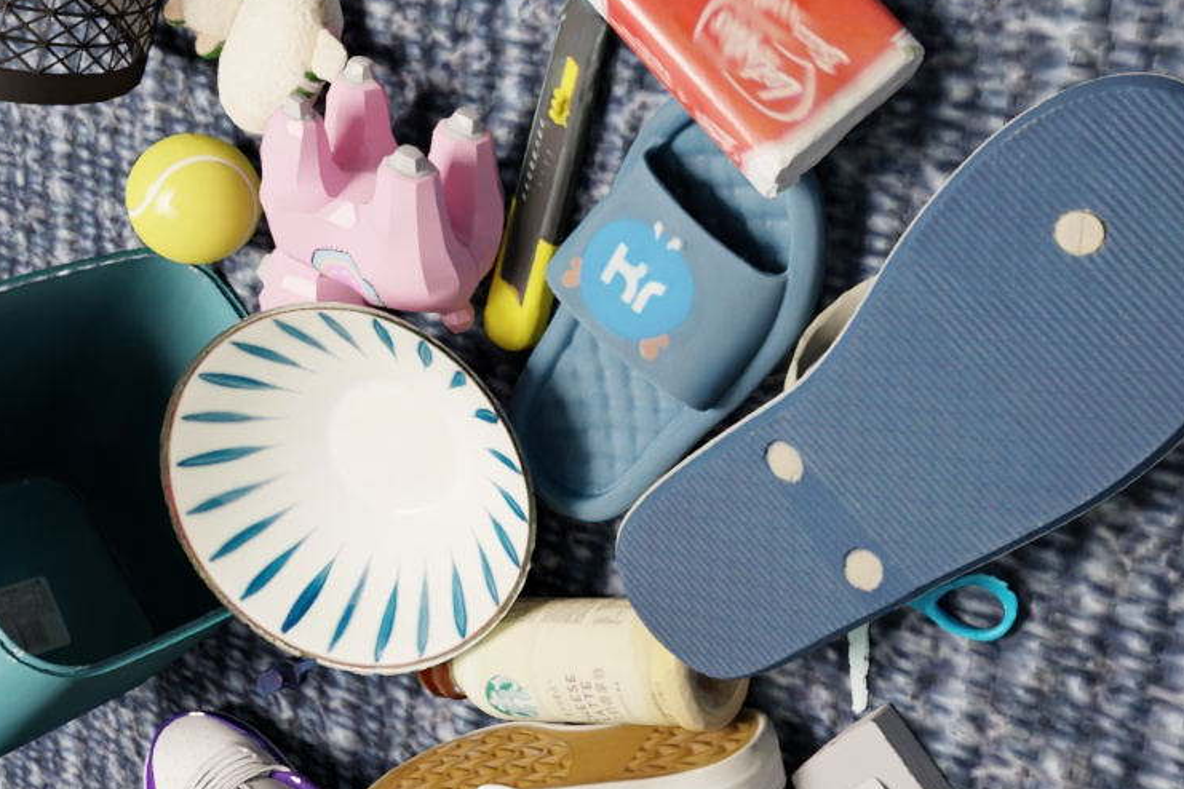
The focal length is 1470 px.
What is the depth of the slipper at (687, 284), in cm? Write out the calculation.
Edges: (810, 176), (574, 519)
Physical size across the view ≈ 17.0 cm
Apparent size = sqrt((810 - 574)^2 + (519 - 176)^2) = 416 px
Depth = focal length * physical size / apparent size = 1470 * 17.0 / 416 = 60.1 cm
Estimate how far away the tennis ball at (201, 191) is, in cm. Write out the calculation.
Edges: (125, 201), (260, 201)
Physical size across the view ≈ 6.7 cm
Apparent size = 260 - 125 = 135 px
Depth = focal length * physical size / apparent size = 1470 * 6.7 / 135 = 73.0 cm
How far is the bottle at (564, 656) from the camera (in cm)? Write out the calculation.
Edges: (419, 673), (746, 690)
Physical size across the view ≈ 14.8 cm
Apparent size = sqrt((746 - 419)^2 + (690 - 673)^2) = 327 px
Depth = focal length * physical size / apparent size = 1470 * 14.8 / 327 = 66.5 cm
